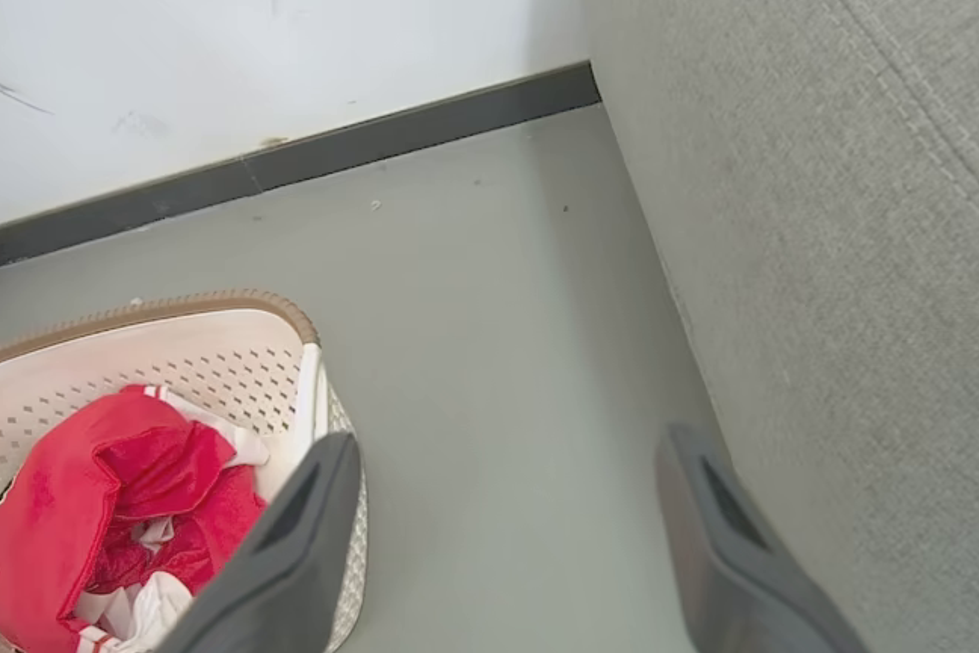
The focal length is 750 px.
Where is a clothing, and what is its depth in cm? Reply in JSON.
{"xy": [127, 510], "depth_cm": 46.9}
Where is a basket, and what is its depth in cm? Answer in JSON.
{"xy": [221, 343], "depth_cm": 49.2}
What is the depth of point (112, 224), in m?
0.758
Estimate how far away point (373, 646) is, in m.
0.493
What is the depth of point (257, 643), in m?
0.075
